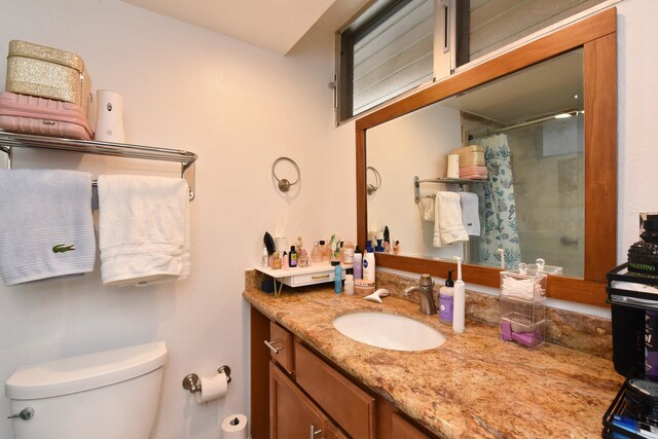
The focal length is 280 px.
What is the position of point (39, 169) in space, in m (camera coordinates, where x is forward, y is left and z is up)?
(1.01, 1.05, 0.18)

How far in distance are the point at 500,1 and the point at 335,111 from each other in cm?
95

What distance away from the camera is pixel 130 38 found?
1.22 m

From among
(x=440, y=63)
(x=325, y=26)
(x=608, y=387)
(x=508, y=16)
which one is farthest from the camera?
(x=325, y=26)

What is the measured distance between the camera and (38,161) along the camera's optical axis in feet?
3.49

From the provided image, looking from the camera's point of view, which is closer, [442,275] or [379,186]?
[442,275]

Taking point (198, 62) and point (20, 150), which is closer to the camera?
point (20, 150)

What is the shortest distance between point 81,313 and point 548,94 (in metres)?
1.86

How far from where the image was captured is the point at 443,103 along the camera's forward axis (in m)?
1.13

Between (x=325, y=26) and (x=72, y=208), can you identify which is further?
(x=325, y=26)

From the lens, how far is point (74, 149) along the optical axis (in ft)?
3.52

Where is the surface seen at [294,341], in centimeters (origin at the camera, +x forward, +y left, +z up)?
(102, 13, -45)

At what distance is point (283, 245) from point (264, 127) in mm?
651

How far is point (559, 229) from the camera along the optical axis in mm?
835

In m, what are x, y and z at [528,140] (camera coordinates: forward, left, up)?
(0.90, -0.65, 0.26)

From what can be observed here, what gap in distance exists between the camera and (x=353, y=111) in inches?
66.5

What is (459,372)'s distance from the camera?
672 mm

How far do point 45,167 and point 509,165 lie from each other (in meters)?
1.72

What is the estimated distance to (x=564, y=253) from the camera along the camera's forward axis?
821 mm

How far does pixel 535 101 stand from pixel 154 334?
1740 millimetres

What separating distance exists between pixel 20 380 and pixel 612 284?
1.69m

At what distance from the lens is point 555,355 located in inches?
29.6

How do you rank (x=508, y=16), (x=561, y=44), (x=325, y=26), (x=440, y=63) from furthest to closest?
(x=325, y=26), (x=440, y=63), (x=508, y=16), (x=561, y=44)
